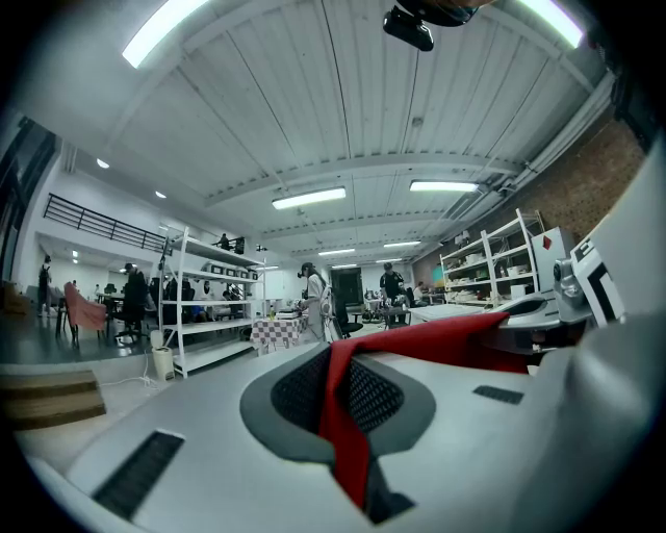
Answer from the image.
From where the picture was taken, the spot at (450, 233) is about 14.2 feet away.
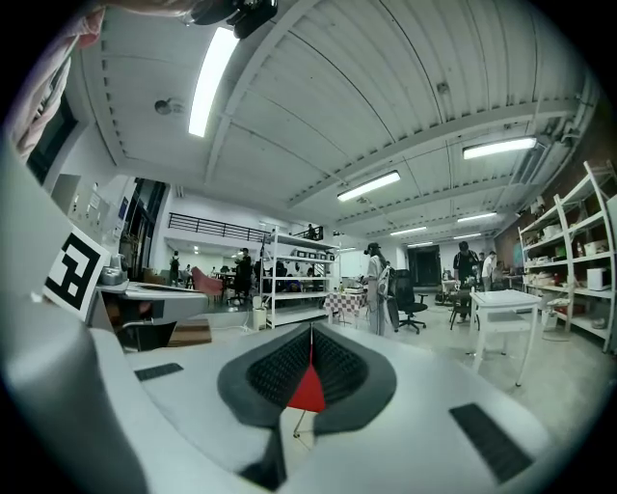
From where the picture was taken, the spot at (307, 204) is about 12.4 feet away.
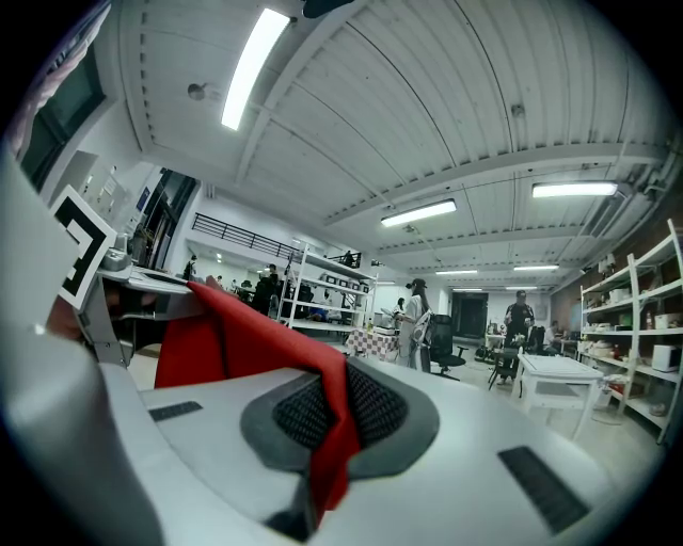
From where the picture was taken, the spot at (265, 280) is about 12.8 feet away.
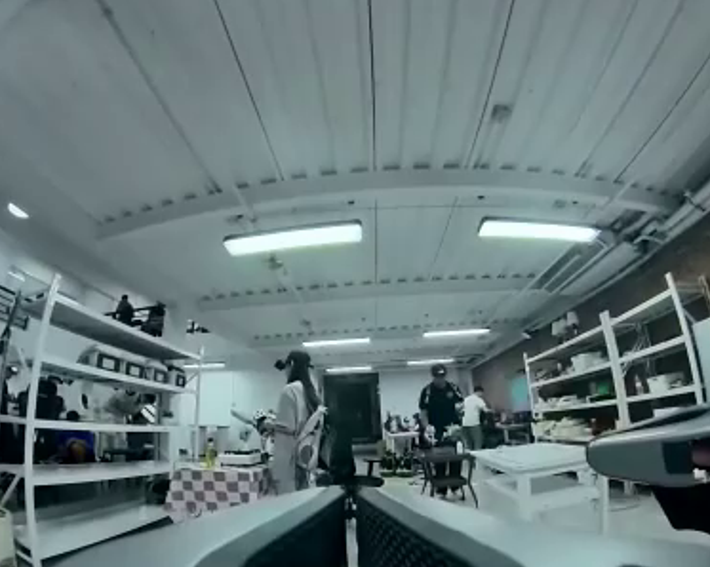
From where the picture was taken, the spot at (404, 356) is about 16.7 feet away.
